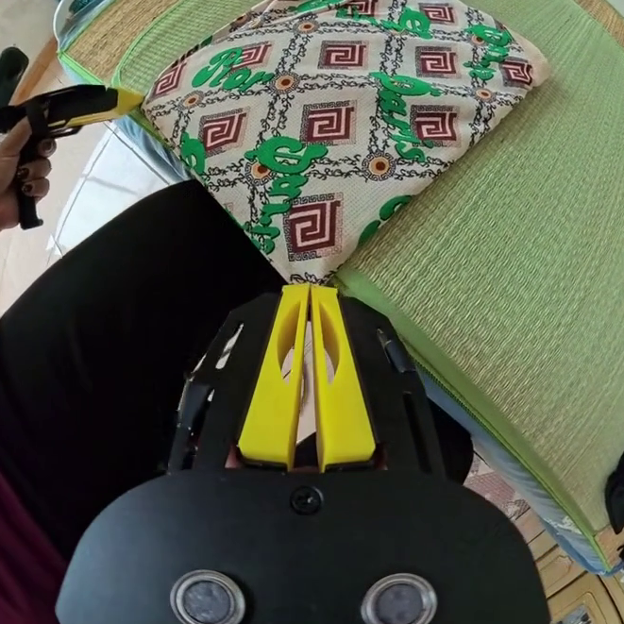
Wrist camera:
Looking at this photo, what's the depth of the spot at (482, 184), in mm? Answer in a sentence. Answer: Seen from the camera, the spot at (482, 184) lies at a depth of 199 millimeters.
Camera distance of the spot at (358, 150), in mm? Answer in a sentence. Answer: The spot at (358, 150) appears at a camera distance of 203 millimeters.
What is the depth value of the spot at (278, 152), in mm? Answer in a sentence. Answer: The distance between the lens and the spot at (278, 152) is 204 millimeters.
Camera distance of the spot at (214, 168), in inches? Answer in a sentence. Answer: Seen from the camera, the spot at (214, 168) lies at a depth of 8.4 inches.
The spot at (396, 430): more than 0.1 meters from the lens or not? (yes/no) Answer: no
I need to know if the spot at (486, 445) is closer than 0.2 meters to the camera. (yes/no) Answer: no
